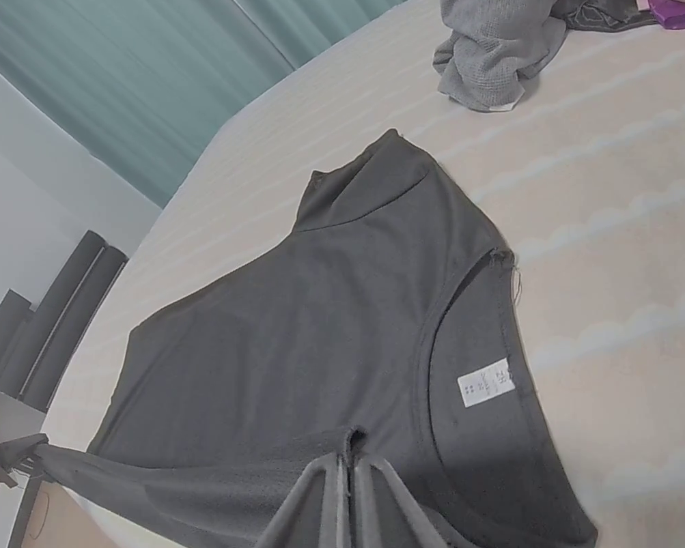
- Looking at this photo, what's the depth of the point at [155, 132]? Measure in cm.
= 201.0
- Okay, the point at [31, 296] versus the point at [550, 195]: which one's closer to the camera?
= point at [550, 195]
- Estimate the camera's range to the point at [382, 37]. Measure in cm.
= 80.4
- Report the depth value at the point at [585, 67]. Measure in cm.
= 29.2
